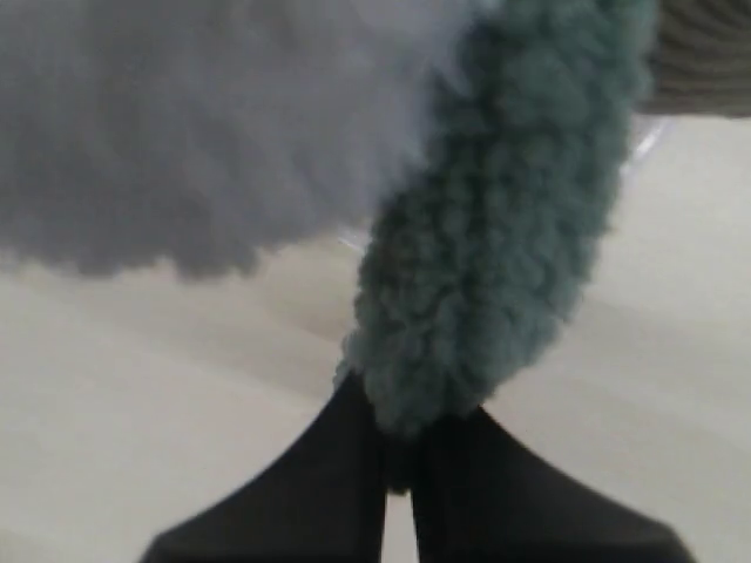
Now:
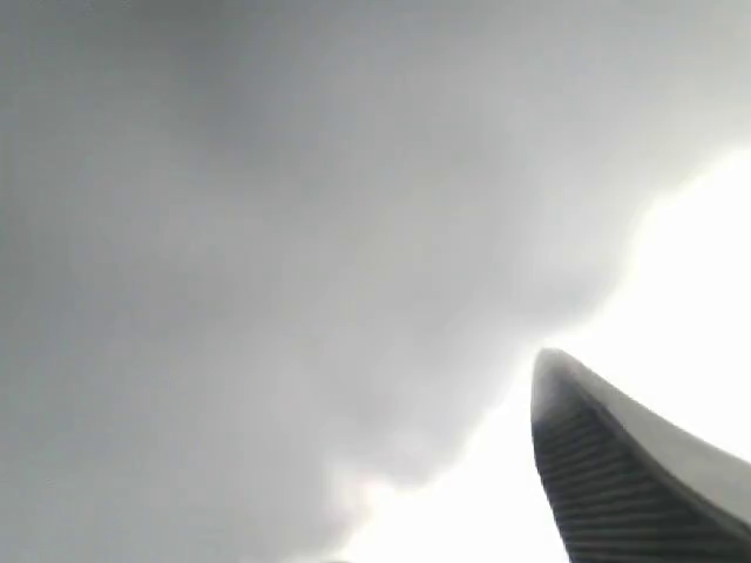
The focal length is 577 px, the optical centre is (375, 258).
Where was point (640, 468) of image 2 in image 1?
on the gripper
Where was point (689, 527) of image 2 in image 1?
on the gripper
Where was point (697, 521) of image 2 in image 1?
on the gripper
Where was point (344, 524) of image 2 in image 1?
out of view
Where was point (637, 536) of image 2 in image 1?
on the gripper
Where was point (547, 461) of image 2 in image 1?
on the gripper
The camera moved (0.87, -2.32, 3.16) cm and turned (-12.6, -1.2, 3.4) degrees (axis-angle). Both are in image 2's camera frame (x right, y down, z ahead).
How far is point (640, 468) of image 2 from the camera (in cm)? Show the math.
In image 1: it moves with the camera, so can't triangulate
Depth ≈ 7.3 cm
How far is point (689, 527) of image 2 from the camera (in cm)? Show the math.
In image 1: it moves with the camera, so can't triangulate
Depth ≈ 6.1 cm
